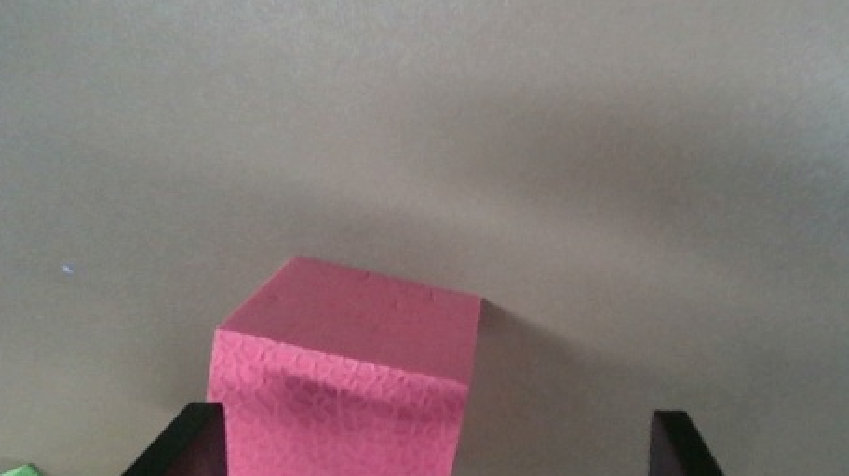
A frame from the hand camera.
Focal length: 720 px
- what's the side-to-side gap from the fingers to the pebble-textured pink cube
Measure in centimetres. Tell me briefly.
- Around 2.3 cm to the left.
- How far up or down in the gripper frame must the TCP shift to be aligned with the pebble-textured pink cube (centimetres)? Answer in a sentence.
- Moving 1.7 cm up aligns it.
